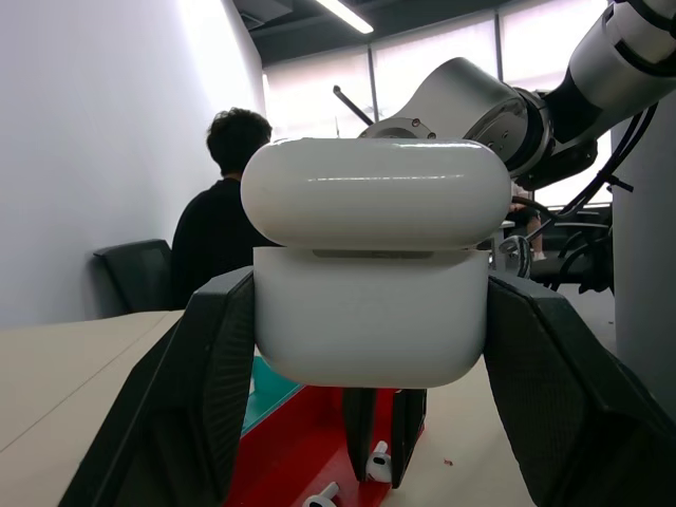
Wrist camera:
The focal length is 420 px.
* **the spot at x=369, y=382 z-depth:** 0.089 meters
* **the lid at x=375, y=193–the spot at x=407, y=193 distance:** 0.006 meters
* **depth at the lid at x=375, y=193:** 0.077 meters
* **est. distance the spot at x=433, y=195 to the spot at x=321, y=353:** 0.039 meters
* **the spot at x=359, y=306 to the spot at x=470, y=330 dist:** 0.023 meters
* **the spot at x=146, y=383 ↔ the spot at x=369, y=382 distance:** 0.045 meters
